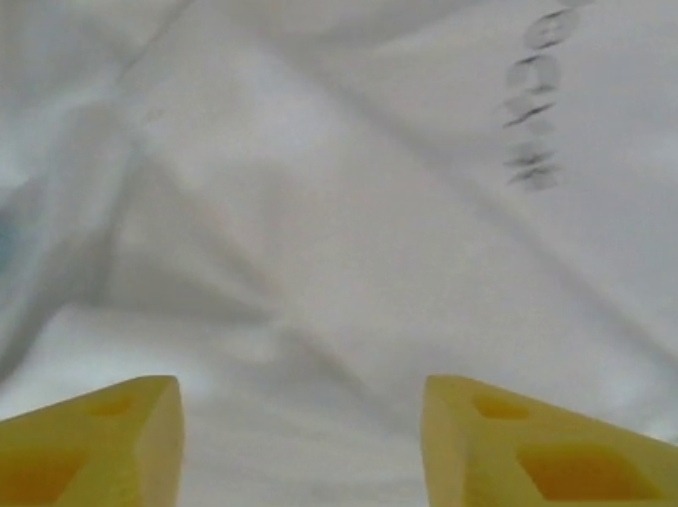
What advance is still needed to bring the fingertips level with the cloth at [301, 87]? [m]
0.127 metres
